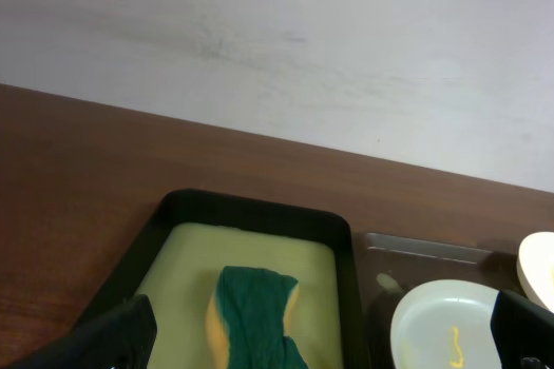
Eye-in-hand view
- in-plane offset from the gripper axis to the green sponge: 46 mm to the left, then 126 mm down
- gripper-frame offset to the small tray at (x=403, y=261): 90 mm to the right, then 175 mm down, then 247 mm forward
